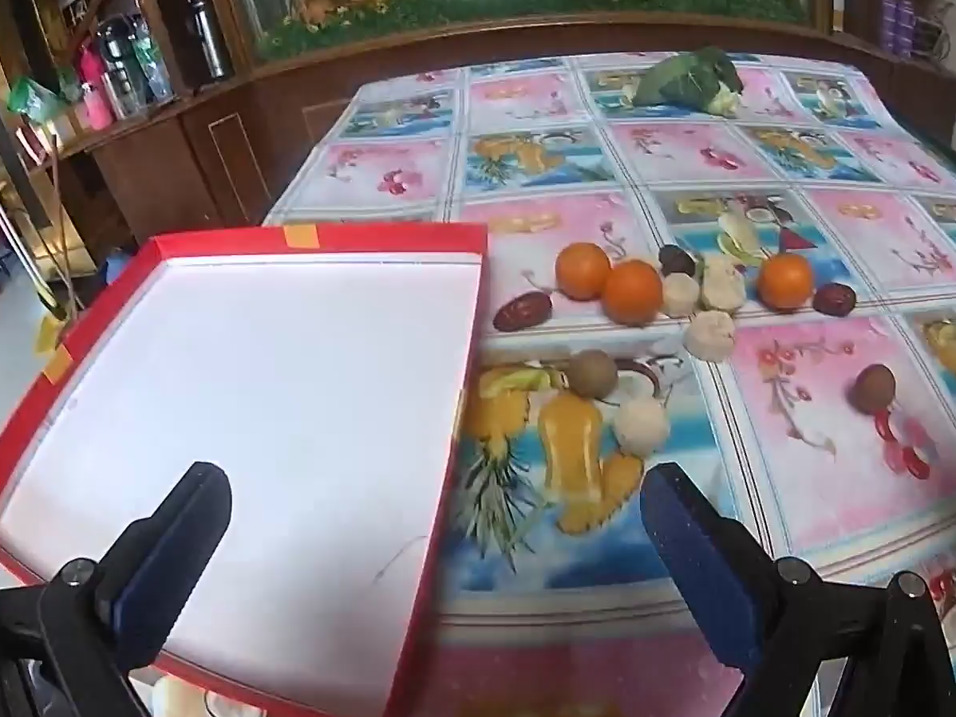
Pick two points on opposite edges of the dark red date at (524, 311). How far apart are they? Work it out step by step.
True span ≈ 3.3 cm
Edge pixels: (492, 322), (551, 302)
Span in the image = √((551 - 492)² + (322 - 302)²) = 62 px
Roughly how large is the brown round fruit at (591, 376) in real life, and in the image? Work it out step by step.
True span ≈ 2.2 cm
Edge pixels: (591, 350), (591, 399)
Span in the image = 399 - 350 = 49 px
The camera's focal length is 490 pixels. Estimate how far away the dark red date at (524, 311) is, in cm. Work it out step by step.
Distance from the camera = focal length × true span / span in the image = 490 × 3.3 / 62 = 26.1 cm
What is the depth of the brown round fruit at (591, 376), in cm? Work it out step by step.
Distance from the camera = focal length × true span / span in the image = 490 × 2.2 / 49 = 22.0 cm
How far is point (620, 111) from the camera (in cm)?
48.2
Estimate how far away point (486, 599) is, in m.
0.159
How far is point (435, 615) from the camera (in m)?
0.158
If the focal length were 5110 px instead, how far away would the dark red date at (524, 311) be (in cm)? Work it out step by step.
Distance from the camera = focal length × true span / span in the image = 5110 × 3.3 / 62 = 272.0 cm
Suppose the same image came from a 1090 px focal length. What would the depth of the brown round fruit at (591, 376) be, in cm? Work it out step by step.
Distance from the camera = focal length × true span / span in the image = 1090 × 2.2 / 49 = 48.9 cm
